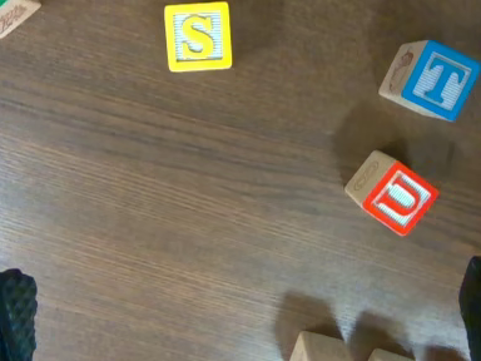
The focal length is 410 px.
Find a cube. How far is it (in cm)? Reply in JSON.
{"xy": [431, 77], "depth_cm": 19.6}
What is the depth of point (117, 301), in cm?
24.7
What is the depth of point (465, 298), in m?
0.086
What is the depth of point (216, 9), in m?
0.188
